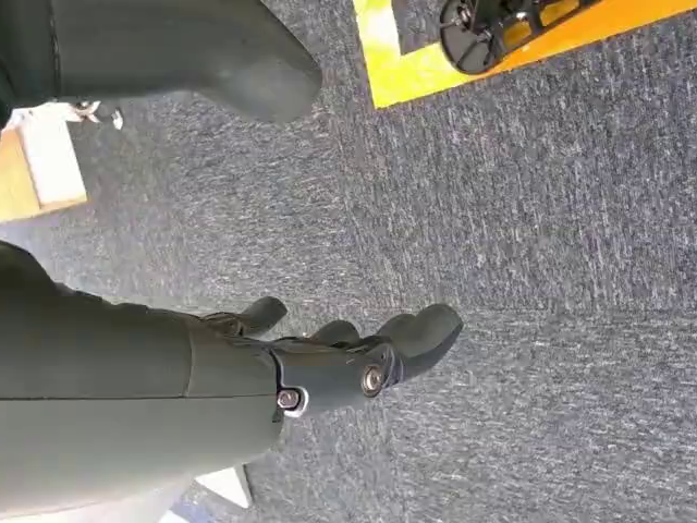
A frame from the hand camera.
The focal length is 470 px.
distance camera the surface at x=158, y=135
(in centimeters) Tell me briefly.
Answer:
Measured from the camera, the surface at x=158, y=135 is 108.5 cm away.
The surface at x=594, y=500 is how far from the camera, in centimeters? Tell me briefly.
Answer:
The camera sees the surface at x=594, y=500 at a depth of 65.8 cm.
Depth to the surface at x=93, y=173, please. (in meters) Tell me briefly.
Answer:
The camera sees the surface at x=93, y=173 at a depth of 1.326 m.
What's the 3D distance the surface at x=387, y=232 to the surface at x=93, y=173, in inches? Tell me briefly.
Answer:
Between the surface at x=387, y=232 and the surface at x=93, y=173, the distance is 39.5 in.
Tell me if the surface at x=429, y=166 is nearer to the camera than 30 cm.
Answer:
nope
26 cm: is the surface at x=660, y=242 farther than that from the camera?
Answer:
yep
